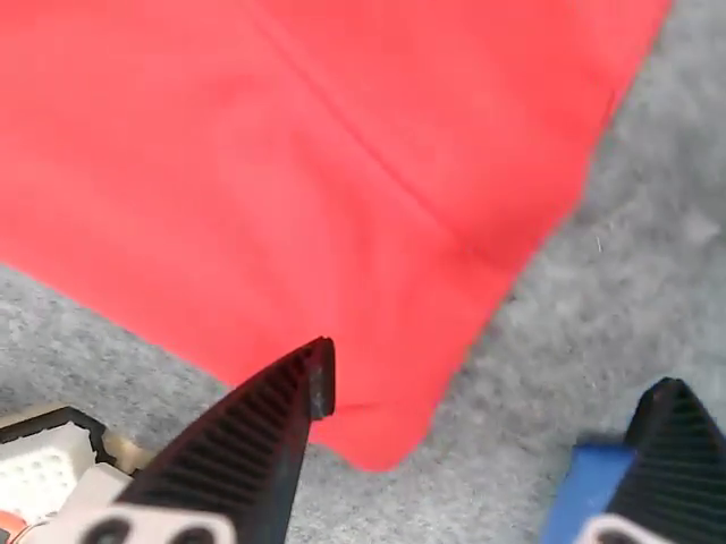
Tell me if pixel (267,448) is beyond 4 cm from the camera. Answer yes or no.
yes
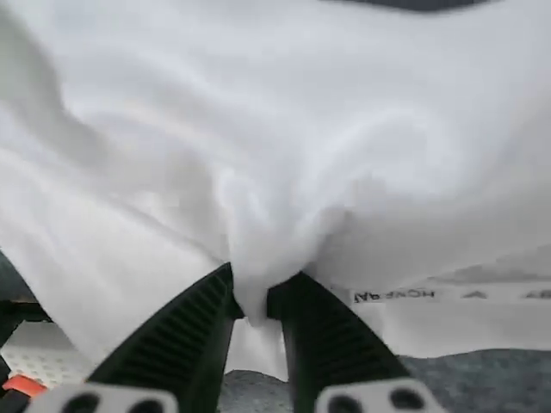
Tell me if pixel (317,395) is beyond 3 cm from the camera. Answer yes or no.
yes
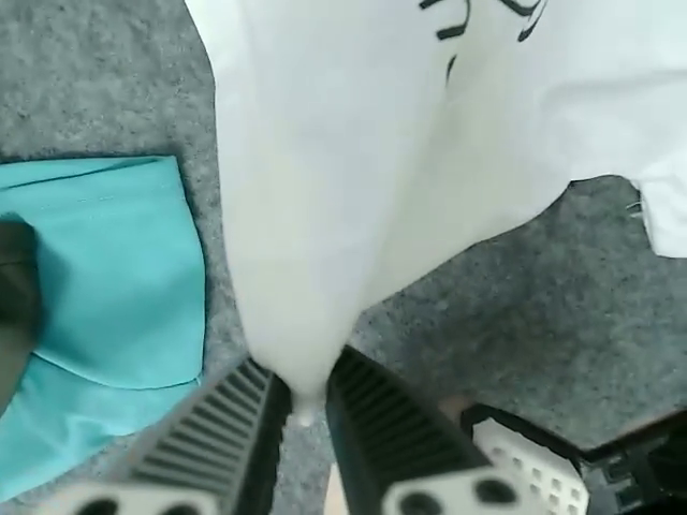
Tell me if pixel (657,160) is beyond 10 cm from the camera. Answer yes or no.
yes
